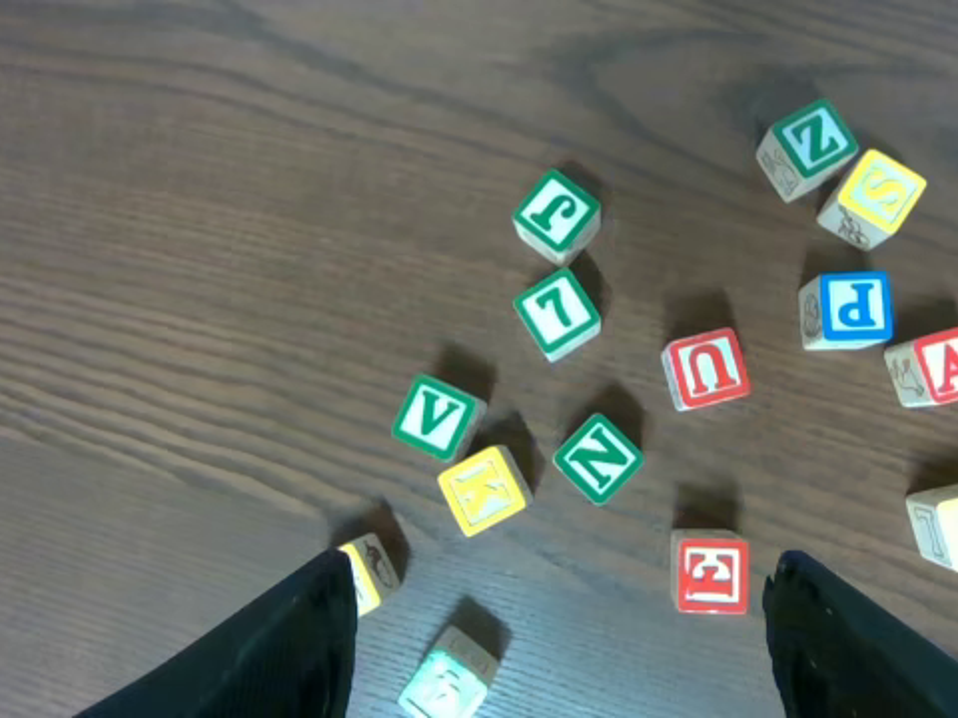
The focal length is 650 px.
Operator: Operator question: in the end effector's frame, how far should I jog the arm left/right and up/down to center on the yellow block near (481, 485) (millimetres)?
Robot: It's 31 mm left and 101 mm down in the gripper's frame.
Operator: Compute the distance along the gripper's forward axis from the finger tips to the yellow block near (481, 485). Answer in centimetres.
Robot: The yellow block near (481, 485): 15.8 cm.
